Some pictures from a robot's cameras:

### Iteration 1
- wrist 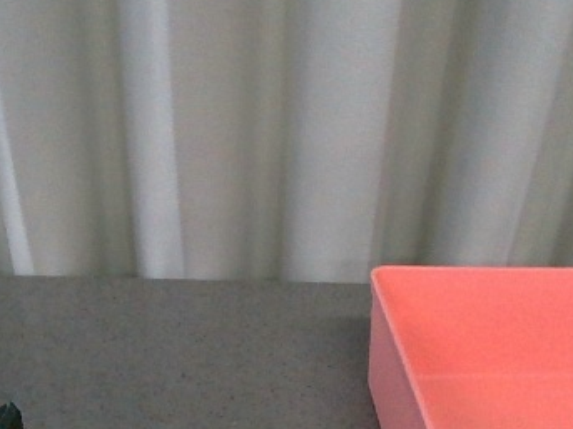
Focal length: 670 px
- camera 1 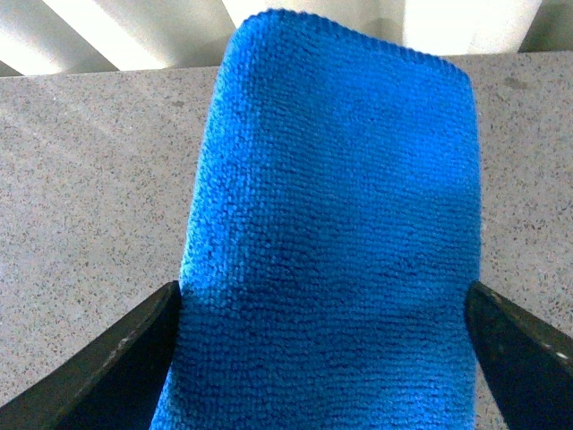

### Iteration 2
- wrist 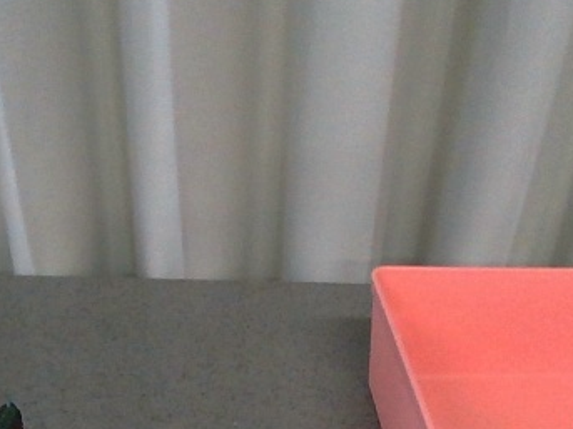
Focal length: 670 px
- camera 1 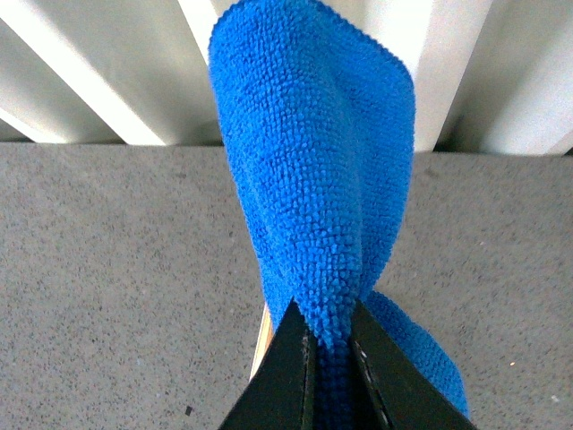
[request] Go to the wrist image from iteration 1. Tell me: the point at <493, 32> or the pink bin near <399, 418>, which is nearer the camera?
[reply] the pink bin near <399, 418>

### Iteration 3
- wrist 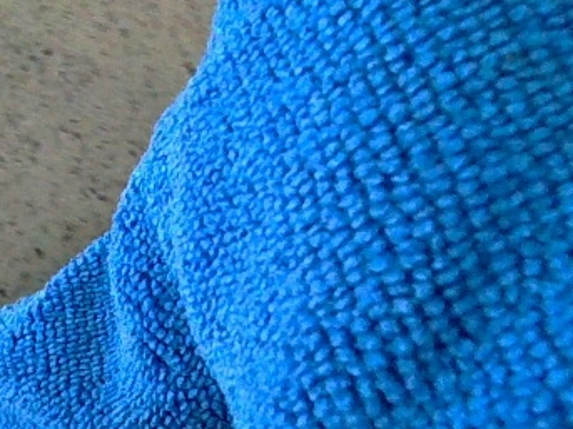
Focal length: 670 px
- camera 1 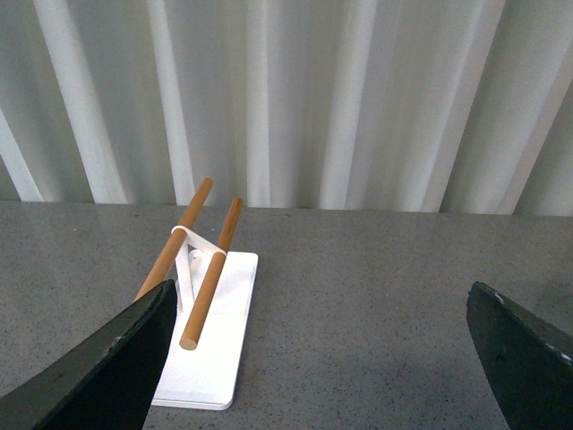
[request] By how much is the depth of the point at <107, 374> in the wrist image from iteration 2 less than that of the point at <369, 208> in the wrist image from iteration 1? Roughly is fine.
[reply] 13 cm
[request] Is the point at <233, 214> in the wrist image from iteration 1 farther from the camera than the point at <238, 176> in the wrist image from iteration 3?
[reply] yes
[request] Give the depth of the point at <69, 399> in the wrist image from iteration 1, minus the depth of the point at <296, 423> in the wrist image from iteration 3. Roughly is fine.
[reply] 46 cm
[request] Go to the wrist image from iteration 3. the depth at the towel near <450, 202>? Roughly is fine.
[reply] 6 cm
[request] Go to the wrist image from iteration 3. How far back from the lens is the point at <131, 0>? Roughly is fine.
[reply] 23 cm
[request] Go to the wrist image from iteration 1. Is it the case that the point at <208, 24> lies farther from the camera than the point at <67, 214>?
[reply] no
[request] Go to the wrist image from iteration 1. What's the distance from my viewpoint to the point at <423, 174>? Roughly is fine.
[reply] 71 cm
